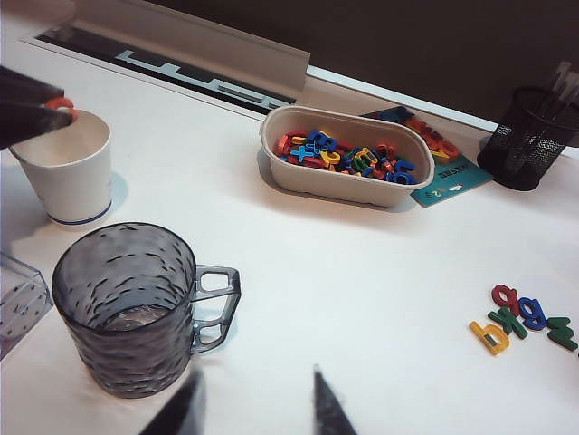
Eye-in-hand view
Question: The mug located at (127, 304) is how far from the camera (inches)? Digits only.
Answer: 12.2

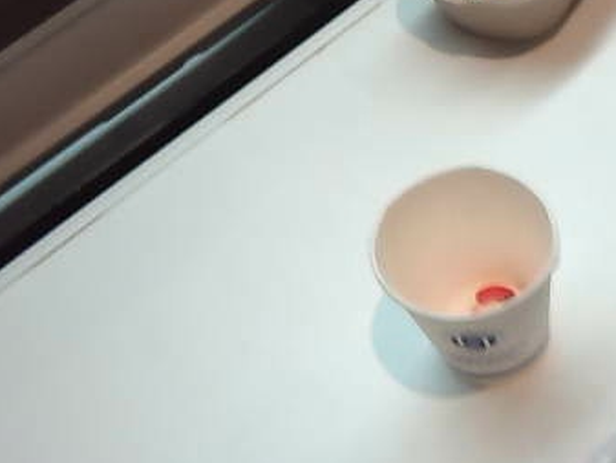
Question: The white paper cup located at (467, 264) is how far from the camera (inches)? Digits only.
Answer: 14.5

